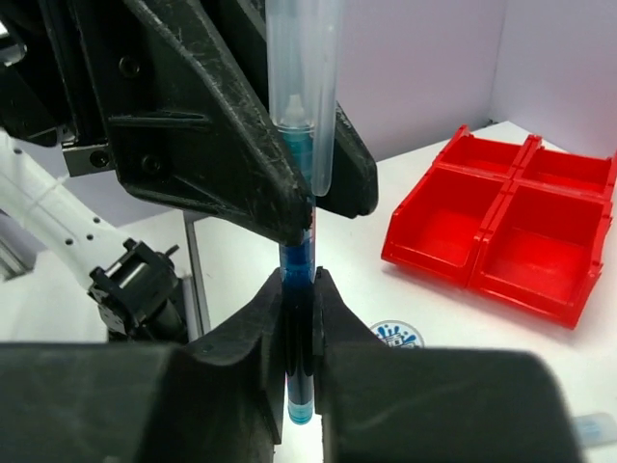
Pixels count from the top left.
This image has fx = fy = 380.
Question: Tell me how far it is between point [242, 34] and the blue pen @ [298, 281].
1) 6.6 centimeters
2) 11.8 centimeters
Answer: 1) 6.6 centimeters

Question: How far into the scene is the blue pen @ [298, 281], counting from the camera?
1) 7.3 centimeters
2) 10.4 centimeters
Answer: 2) 10.4 centimeters

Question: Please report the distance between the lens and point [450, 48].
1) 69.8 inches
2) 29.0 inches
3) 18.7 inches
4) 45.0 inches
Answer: 2) 29.0 inches

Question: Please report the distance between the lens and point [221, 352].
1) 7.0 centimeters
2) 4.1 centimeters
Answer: 1) 7.0 centimeters

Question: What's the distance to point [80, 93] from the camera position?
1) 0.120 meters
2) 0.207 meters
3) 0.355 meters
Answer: 1) 0.120 meters

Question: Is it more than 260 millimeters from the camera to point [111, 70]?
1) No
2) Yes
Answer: 1) No

